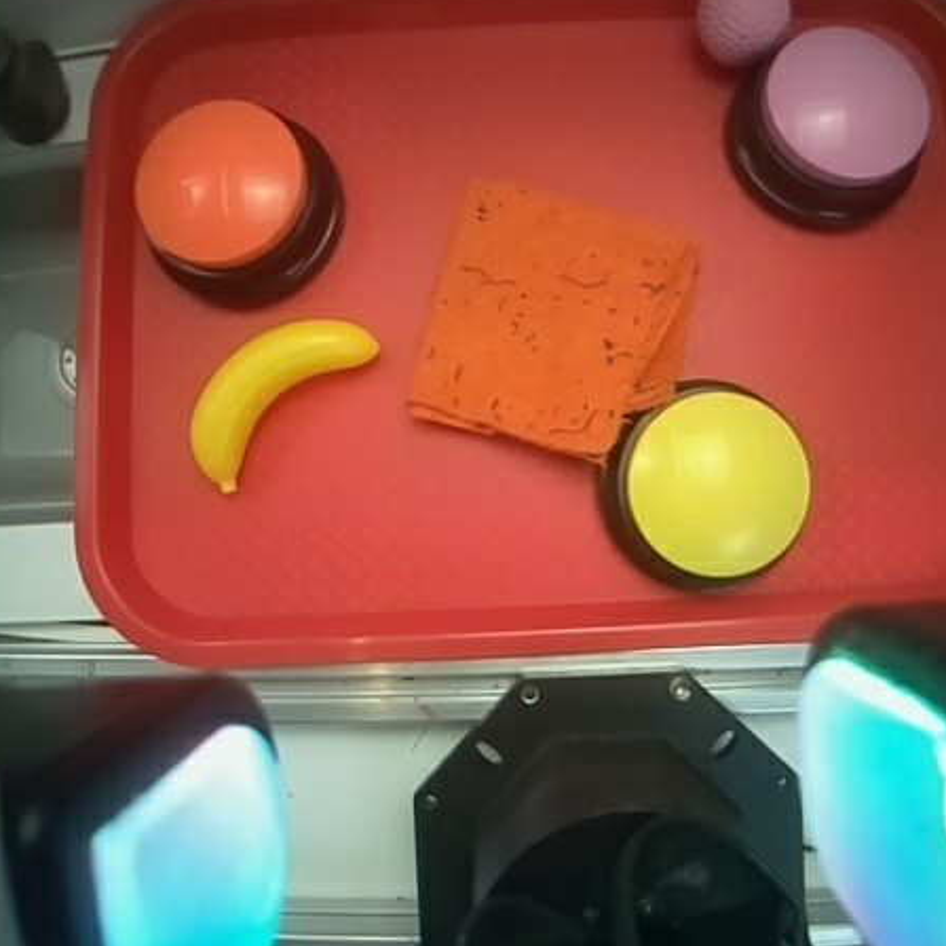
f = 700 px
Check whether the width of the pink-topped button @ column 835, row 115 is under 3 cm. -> no
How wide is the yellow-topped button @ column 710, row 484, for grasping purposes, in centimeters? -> 7.3 cm
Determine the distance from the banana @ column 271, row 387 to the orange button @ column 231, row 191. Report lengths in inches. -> 3.2 in
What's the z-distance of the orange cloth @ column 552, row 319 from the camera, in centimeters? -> 28.9 cm
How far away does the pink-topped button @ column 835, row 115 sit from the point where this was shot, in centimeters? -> 27.3 cm
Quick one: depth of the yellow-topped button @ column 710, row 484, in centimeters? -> 26.9 cm
